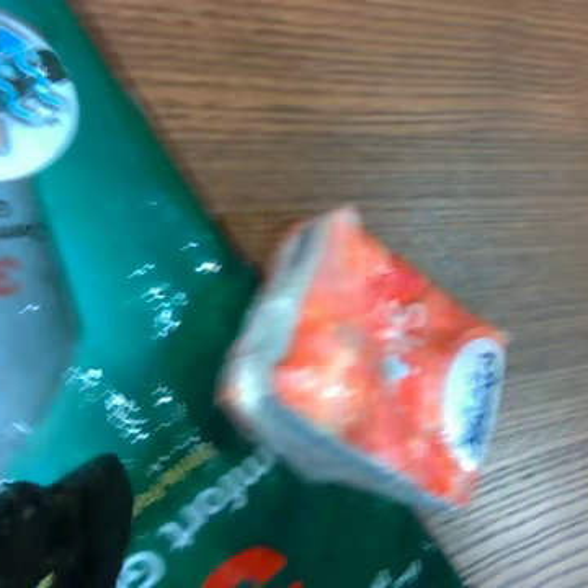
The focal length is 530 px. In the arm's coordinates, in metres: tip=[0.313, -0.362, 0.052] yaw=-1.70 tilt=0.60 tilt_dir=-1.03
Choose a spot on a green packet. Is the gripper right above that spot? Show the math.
Green packet: at (89, 407)
Where the gripper would land: (310, 436)
Error right in the image ≈ -0.043 m
Error up in the image ≈ 0.005 m
Image right, in the arm's axes = (cos(yaw), sin(yaw)) = (cos(-1.70), sin(-1.70)) = (-0.129, -0.992)
Image up, in the arm's axes = (-sin(yaw), cos(yaw)) = (0.992, -0.129)
Move = error right × image right + error up × image up = -0.043 × (-0.129, -0.992) + 0.005 × (0.992, -0.129) = (0.011, 0.042) m
Target = tip + move = (0.313, -0.362) + (0.011, 0.042) = (0.324, -0.320) m
Distance to move = √(0.011² + 0.042²) = 0.043 m
Lined up (within 0.02 m)? 0.043 ≥ 0.02, so no
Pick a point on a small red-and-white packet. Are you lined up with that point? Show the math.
Small red-and-white packet: at (369, 387)
Where the gripper would land: (310, 436)
Error right in the image ≈ 0.016 m
Error up in the image ≈ 0.009 m
Image right, in the arm's axes = (cos(yaw), sin(yaw)) = (cos(-1.70), sin(-1.70)) = (-0.129, -0.992)
Image up, in the arm's axes = (-sin(yaw), cos(yaw)) = (0.992, -0.129)
Move = error right × image right + error up × image up = 0.016 × (-0.129, -0.992) + 0.009 × (0.992, -0.129) = (0.007, -0.017) m
Target = tip + move = (0.313, -0.362) + (0.007, -0.017) = (0.320, -0.379) m
Distance to move = √(0.007² + (-0.017)²) = 0.018 m
Lined up (within 0.02 m)? 0.018 < 0.02, so yes
